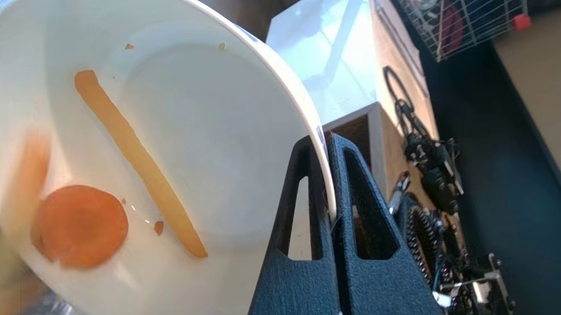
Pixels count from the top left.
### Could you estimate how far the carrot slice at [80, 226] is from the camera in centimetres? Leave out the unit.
14.3

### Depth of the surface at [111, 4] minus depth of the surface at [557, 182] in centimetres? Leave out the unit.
-61.0

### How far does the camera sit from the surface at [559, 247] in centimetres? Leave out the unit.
67.9

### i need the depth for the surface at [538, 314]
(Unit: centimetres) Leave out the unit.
64.5

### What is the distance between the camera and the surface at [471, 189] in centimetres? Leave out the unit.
88.9

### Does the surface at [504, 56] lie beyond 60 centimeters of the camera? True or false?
True.

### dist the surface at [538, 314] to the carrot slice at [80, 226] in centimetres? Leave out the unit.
79.2

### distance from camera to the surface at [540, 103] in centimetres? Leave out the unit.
82.2

